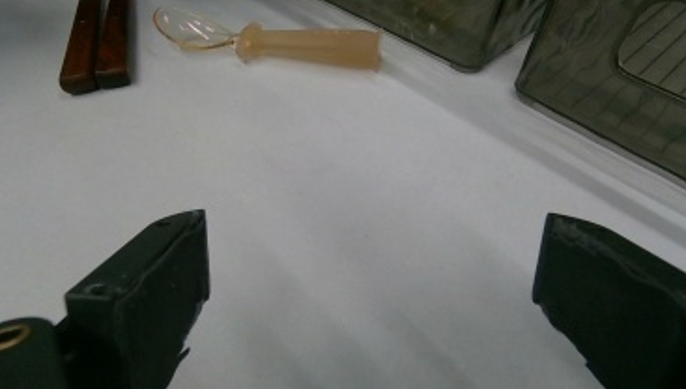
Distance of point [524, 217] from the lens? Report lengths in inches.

6.2 in

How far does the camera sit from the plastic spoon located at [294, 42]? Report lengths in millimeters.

218 mm

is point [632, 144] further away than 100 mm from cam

yes

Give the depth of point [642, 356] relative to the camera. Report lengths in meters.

0.065 m

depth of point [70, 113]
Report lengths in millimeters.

197 mm

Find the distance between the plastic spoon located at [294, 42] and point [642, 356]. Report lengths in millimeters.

201 mm

